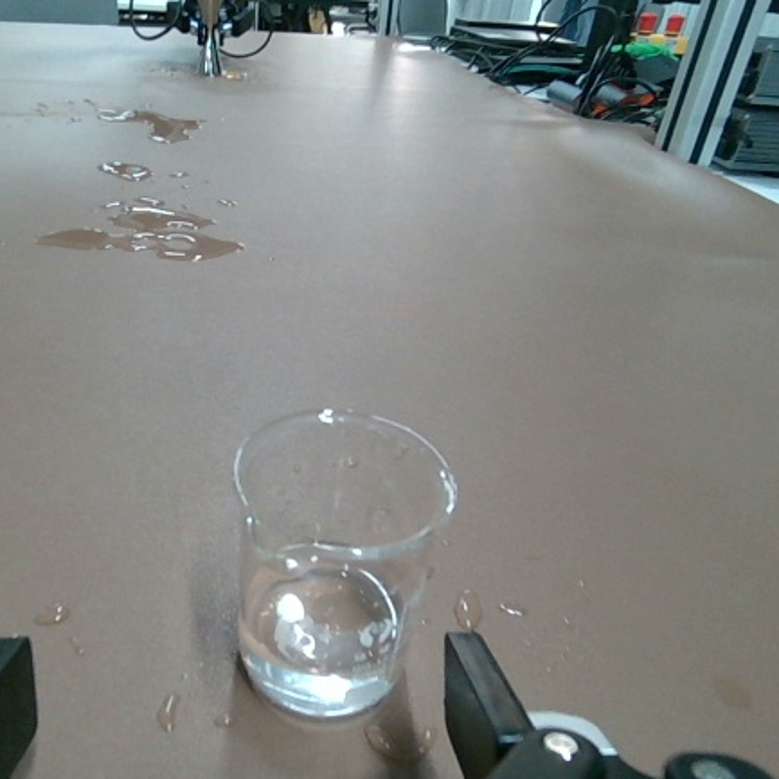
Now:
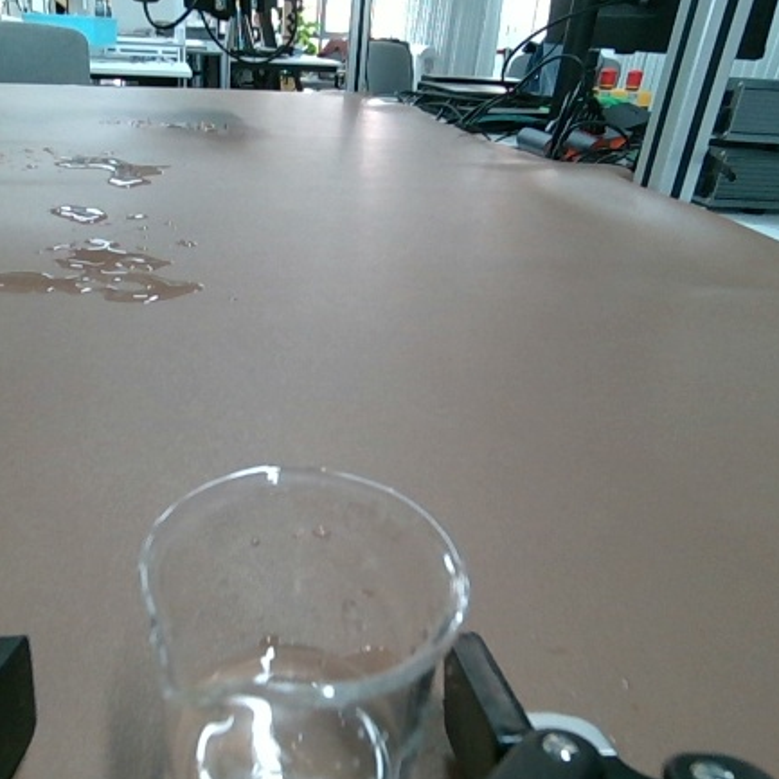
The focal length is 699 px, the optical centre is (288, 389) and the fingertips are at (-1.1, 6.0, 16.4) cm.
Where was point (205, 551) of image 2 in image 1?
[256, 477]
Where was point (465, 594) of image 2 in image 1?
[453, 494]
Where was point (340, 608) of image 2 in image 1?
[364, 520]
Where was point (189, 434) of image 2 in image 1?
[236, 383]
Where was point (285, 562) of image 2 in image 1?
[320, 485]
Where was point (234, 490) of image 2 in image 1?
[281, 428]
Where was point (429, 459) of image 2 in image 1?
[441, 406]
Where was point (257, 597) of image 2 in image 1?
[299, 511]
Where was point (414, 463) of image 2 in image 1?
[429, 414]
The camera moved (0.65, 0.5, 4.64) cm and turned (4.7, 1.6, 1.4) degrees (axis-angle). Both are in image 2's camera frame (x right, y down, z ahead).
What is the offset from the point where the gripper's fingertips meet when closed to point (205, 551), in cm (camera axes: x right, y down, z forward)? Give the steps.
In image 1: (256, 477)
Lens distortion: small
Without the rotation = (256, 477) rotated by (-4.7, -1.6, -1.4) degrees = (239, 537)
Shift in x = 239 - 205 = 34 px
Pixels from centre = 239 - 288 = -49 px
Depth = (focal length * move right - pixels from centre * move ahead) / shift = (699 * 0.65 - (-49) * 4.64) / 34 = (454.35 - (-227.36)) / 34 = 681.71 / 34 = 20.1 cm
Right of the camera = (x - centre x) * depth / focal length = (205 - 288) * 20.1 / 699 = -2.4 cm
Down from the camera = (y - centre y) * depth / focal length = (551 - 389) * 20.1 / 699 = 4.7 cm
From the fingertips = (right, down, depth) - fingertips = (-2.4, 4.7, 20.1) - (-1.1, 6.0, 16.4) = (-1.3, -1.3, 3.7) cm
Between the fingers? no
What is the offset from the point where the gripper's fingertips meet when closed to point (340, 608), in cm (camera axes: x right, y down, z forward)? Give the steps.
In image 1: (364, 520)
Lens distortion: small
Without the rotation = (364, 520) rotated by (-4.7, -1.6, -1.4) degrees = (349, 578)
Shift in y = 578 - 608 = -30 px
Pixels from centre = 578 - 389 = 189 px
Depth = (focal length * move down - pixels from centre * move ahead) / shift = (699 * 0.5 - 189 * 4.64) / (-30) = (349.5 - 876.96) / (-30) = -527.46 / (-30) = 17.6 cm
Right of the camera = (x - centre x) * depth / focal length = (340 - 288) * 17.6 / 699 = 1.3 cm
Down from the camera = (y - centre y) * depth / focal length = (608 - 389) * 17.6 / 699 = 5.5 cm
From the fingertips = (right, down, depth) - fingertips = (1.3, 5.5, 17.6) - (-1.1, 6.0, 16.4) = (2.4, -0.5, 1.2) cm
Between the fingers? maybe
